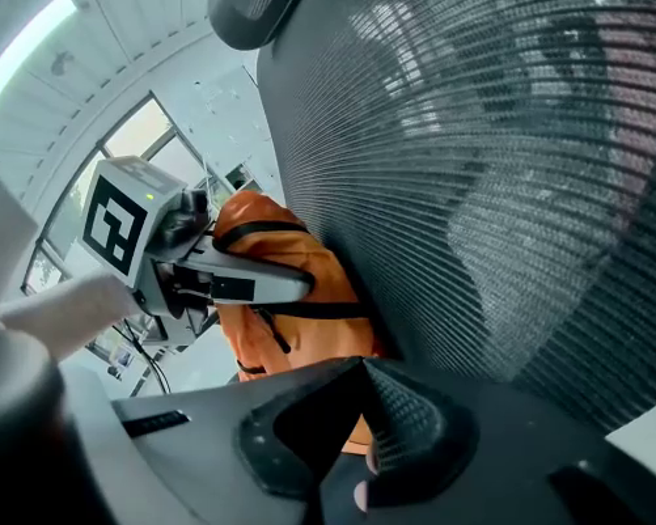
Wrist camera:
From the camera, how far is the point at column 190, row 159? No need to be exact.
234cm.
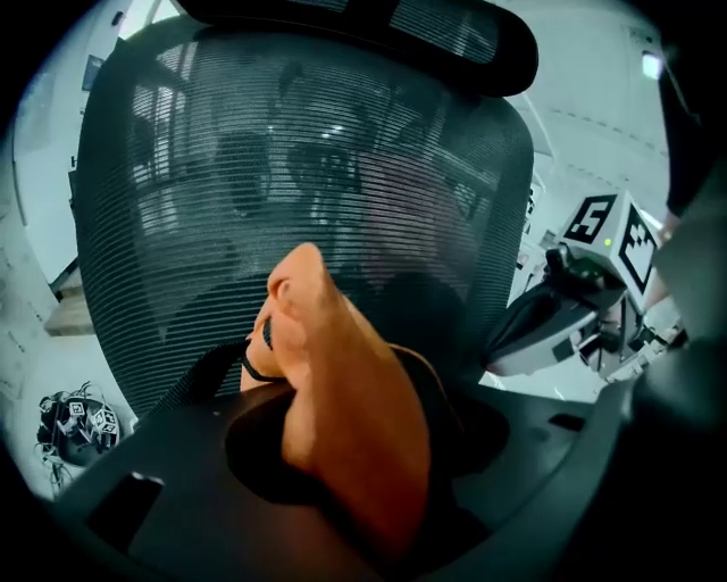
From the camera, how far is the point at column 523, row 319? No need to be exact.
13cm.
